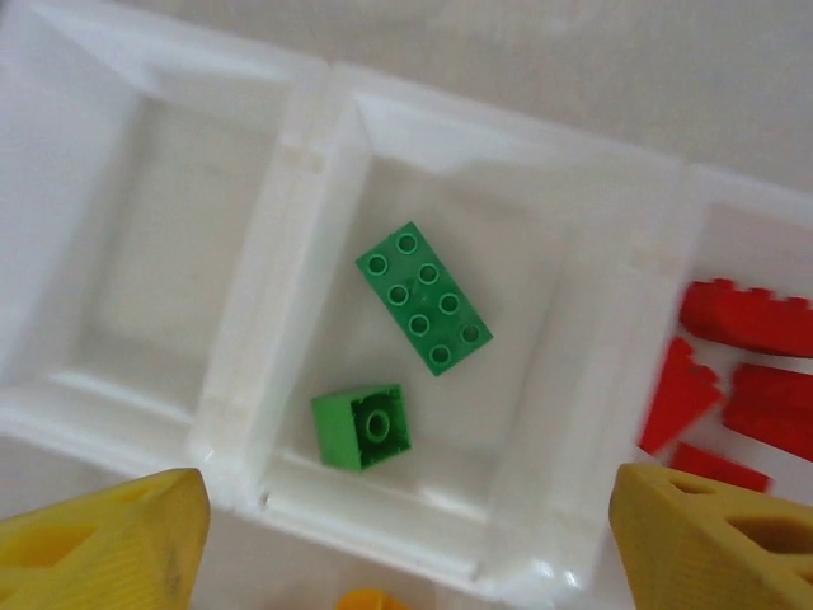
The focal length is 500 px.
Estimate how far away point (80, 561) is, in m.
0.060
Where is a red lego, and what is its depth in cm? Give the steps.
Location: (752, 320)
Opposite edges: (743, 347), (757, 289)
Size in the image = sqrt((757 - 743)^2 + (347 - 289)^2) = 60 px
Physical size ≈ 2.4 cm
Distance from the camera = focal length * physical size / size in the image = 500 * 2.4 / 60 = 20.0 cm
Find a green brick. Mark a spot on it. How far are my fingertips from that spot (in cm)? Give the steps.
Where the fingertips would meet: at (408, 495), depth ≈ 9.3 cm
Green brick: at (404, 272), depth ≈ 22.3 cm
Forward = object depth - fingertip depth = 22.3 - 9.3 = 13.0 cm
Right of the fingertips ≈ 0.0 cm
Down from the fingertips ≈ -5.0 cm
Straight-line distance = sqrt(forward^2 + right^2 + down^2) = sqrt(13.0^2 + 0.0^2 + (-5.0)^2) = 13.9 cm
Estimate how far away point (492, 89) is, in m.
0.242
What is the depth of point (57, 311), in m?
0.234
